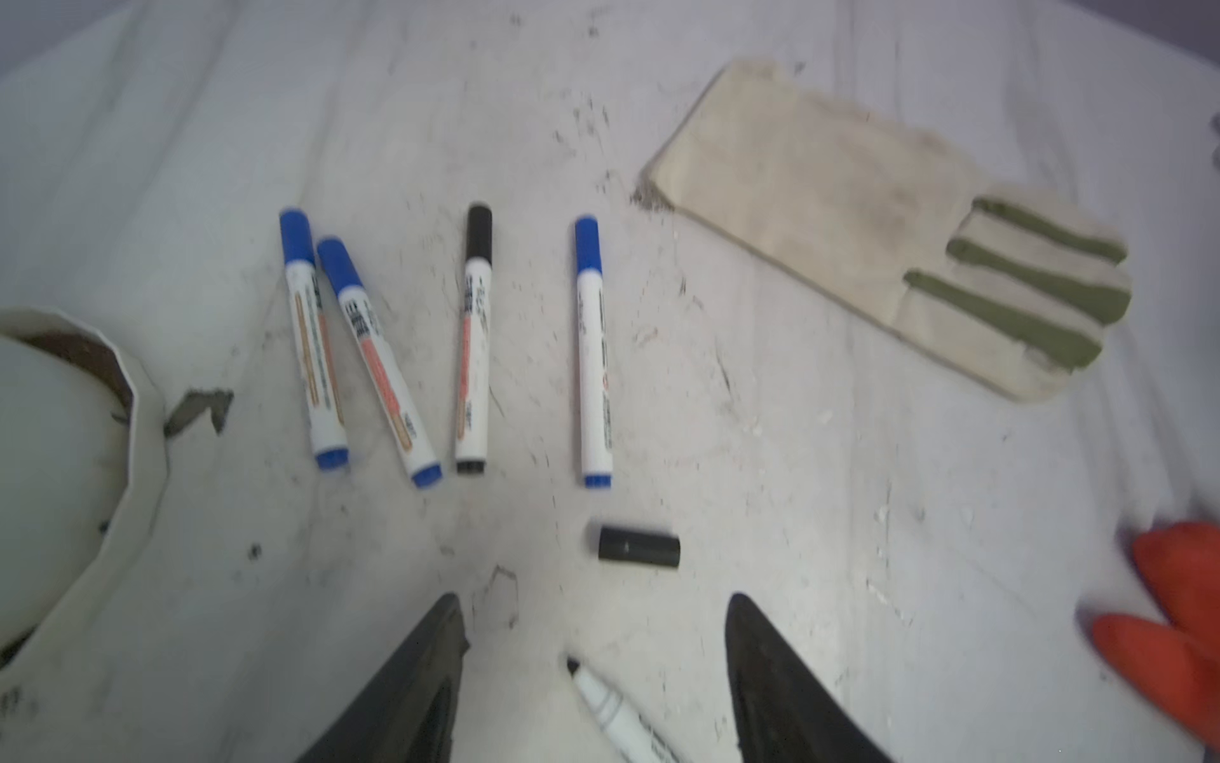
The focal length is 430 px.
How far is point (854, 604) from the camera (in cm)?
18.6
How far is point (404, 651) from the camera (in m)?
0.07
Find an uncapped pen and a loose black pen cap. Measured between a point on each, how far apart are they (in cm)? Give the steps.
Uncapped pen: pixel (614, 709), depth ≈ 17.1 cm
Loose black pen cap: pixel (639, 547), depth ≈ 18.2 cm
Difference in the image plane ≈ 5.7 cm
Depth difference = 18.2 - 17.1 = 1.1 cm
Straight-line distance = √(difference in the image plane² + depth difference²) = √(5.7² + 1.1²) = 5.8 cm
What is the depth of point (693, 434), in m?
0.21
